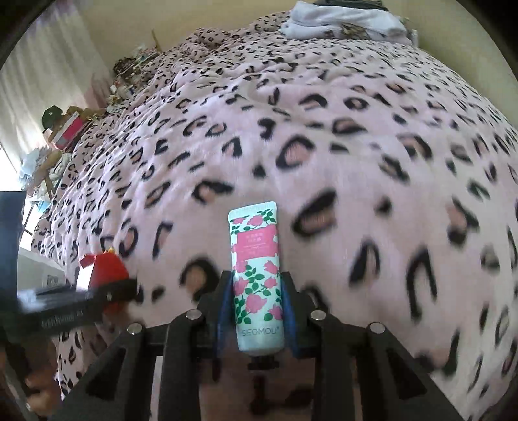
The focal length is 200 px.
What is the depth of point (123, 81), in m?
1.123
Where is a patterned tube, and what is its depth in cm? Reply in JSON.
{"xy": [254, 242], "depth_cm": 12.5}
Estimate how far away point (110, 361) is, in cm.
4.3
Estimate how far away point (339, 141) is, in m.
0.150
